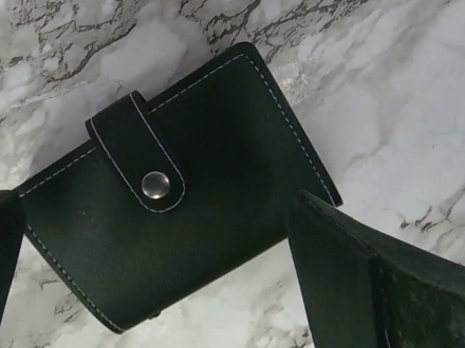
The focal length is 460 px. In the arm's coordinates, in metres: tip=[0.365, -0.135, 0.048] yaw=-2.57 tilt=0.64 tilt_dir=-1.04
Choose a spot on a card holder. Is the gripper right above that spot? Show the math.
Card holder: at (184, 205)
Where the gripper would land: (153, 193)
Gap right in the picture: about 0.011 m
Gap up in the picture: about -0.006 m
Picture right, in the arm's axes = (cos(yaw), sin(yaw)) = (cos(-2.57), sin(-2.57)) = (-0.841, -0.541)
Picture up, in the arm's axes = (-sin(yaw), cos(yaw)) = (0.541, -0.841)
Move = gap right * picture right + gap up * picture up = 0.011 * (-0.841, -0.541) + (-0.006) * (0.541, -0.841) = (-0.012, -0.001) m
Goal = tip + move = (0.365, -0.135) + (-0.012, -0.001) = (0.353, -0.136) m
Distance to move = sqrt((-0.012)^2 + (-0.001)^2) = 0.012 m
Lined up (within 0.02 m)? 0.012 < 0.02, so yes
